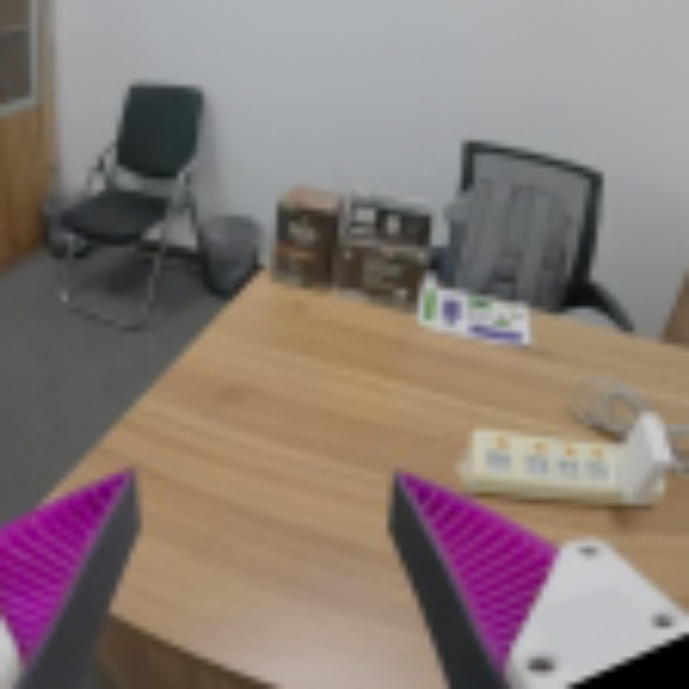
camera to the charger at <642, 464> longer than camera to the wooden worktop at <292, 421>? No.
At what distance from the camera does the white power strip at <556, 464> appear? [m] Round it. Around 0.59 metres.
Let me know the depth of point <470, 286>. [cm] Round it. Around 128 centimetres.
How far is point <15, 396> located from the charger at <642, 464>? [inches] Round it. Around 68 inches.
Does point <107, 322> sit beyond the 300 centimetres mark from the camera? No.
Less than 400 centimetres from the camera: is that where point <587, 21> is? Yes.
